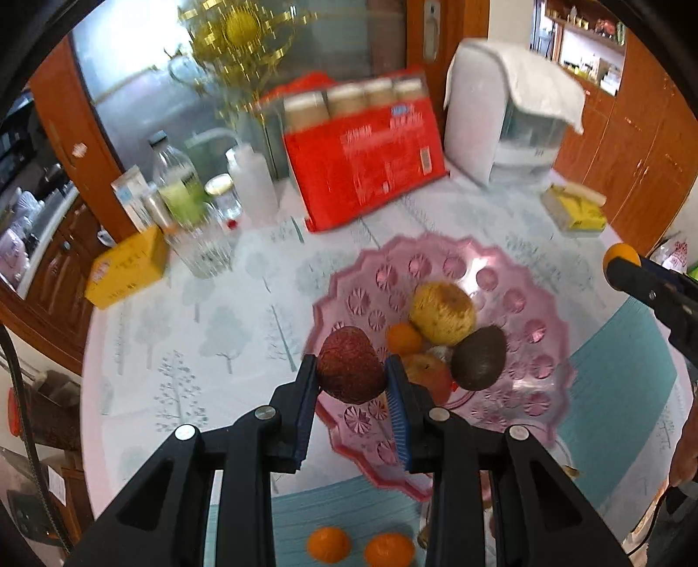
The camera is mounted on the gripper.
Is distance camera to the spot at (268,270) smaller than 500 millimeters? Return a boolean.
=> True
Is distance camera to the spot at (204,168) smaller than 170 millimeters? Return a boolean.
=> False
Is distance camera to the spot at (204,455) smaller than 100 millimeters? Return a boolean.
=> True
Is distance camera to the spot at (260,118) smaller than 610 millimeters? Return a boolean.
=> True
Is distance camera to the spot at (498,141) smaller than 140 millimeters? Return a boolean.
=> False
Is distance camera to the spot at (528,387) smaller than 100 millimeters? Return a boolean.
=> False
